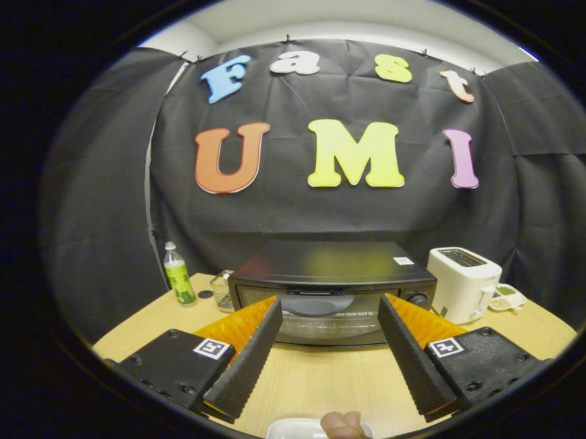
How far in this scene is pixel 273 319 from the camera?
0.120m

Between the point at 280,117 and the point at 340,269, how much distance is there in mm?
694

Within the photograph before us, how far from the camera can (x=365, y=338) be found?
27.0 cm

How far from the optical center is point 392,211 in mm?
612

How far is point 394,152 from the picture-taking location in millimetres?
636

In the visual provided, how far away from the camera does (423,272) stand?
0.815ft

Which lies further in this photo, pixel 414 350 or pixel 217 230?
pixel 217 230

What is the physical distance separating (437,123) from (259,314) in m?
0.962

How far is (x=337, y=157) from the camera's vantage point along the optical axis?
0.670 metres

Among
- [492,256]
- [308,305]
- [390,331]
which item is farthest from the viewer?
[492,256]

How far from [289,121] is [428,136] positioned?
0.570 meters

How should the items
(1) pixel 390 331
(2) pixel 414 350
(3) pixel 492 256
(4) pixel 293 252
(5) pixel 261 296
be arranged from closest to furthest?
(2) pixel 414 350
(1) pixel 390 331
(5) pixel 261 296
(4) pixel 293 252
(3) pixel 492 256

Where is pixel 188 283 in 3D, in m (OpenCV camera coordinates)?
(-0.293, 0.191, 0.465)

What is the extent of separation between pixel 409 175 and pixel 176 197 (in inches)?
36.16

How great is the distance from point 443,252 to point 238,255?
655 mm

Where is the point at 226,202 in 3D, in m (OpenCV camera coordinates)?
(-0.247, -0.073, 0.706)

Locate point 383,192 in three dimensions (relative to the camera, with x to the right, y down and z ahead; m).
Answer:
(0.303, -0.108, 0.627)

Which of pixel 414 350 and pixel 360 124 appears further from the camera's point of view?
pixel 360 124

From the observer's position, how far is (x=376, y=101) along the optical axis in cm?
65.4

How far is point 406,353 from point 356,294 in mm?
189

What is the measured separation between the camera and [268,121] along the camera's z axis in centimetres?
70.2

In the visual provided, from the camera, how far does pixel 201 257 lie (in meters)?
0.735
